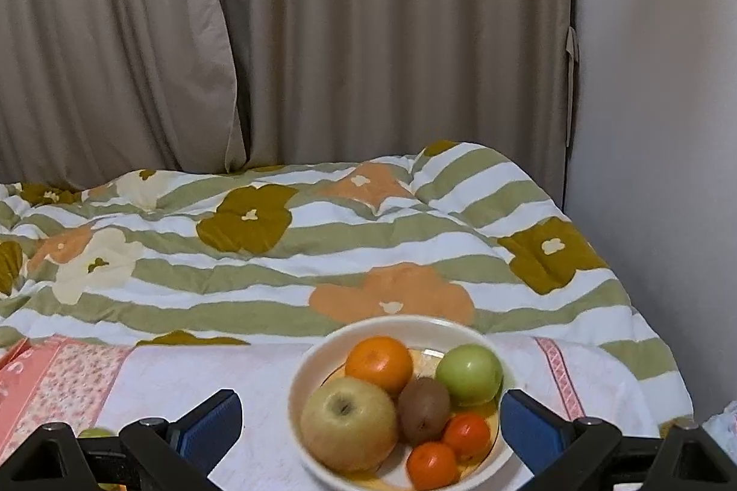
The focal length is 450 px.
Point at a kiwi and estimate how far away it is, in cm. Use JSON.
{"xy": [425, 408], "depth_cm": 31.6}
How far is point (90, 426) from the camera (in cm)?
36.6
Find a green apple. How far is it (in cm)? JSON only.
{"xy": [470, 374], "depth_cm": 34.9}
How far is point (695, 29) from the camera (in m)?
0.603
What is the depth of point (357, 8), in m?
1.115
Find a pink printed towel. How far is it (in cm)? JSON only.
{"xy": [0, 413], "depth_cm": 36.6}
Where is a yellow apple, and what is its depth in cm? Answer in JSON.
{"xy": [349, 423], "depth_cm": 30.3}
